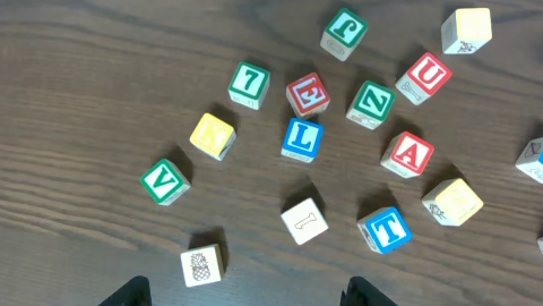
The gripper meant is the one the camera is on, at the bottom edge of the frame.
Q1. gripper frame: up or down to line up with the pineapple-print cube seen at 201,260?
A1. down

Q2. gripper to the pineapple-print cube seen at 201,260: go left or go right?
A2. left

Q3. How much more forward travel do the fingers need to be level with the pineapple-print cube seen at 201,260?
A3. about 17.7 cm

